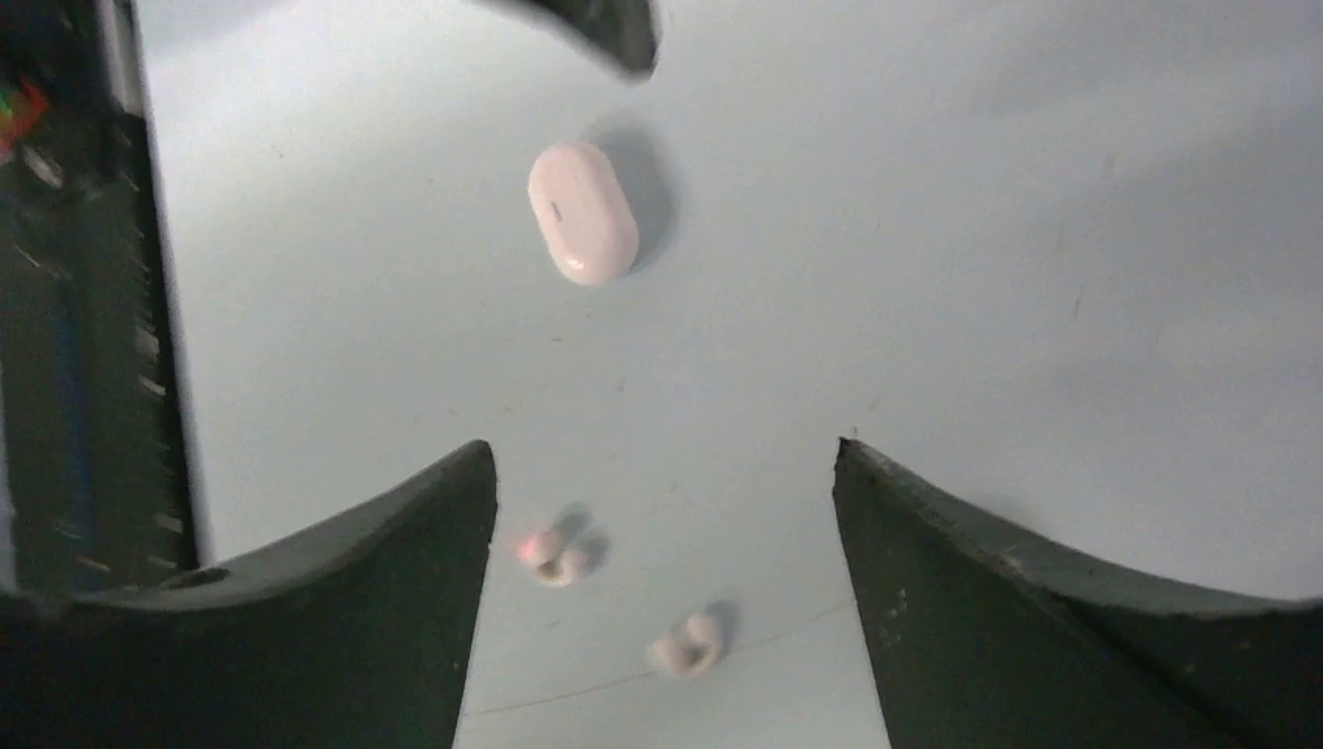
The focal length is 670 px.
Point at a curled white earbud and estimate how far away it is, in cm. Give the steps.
Pixel: (687, 651)
Edges: (661, 670), (719, 628)
Span in pixels = √((719 − 661)² + (670 − 628)²) = 72 px
Real span ≈ 3.0 cm
Distance = focal length × real span ÷ span in pixels = 670 × 3.0 ÷ 72 = 27.9 cm
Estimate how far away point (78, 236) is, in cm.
39.1
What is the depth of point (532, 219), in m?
0.317
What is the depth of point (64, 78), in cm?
40.1
